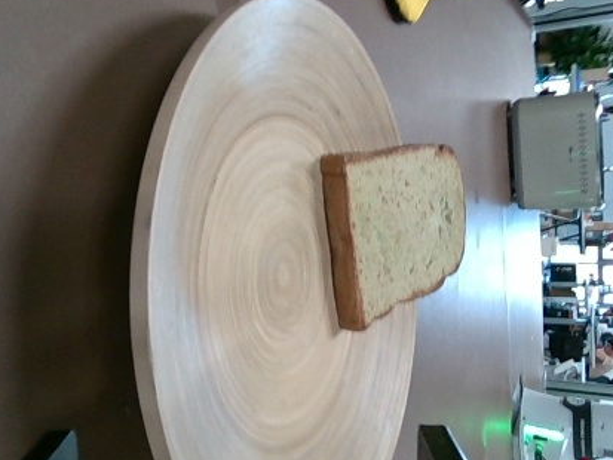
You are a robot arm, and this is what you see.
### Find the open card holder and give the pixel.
I can't see the open card holder here.

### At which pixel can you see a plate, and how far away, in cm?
(238, 304), 28.8 cm

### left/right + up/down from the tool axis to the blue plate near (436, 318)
This image doesn't seem to have a blue plate in it.

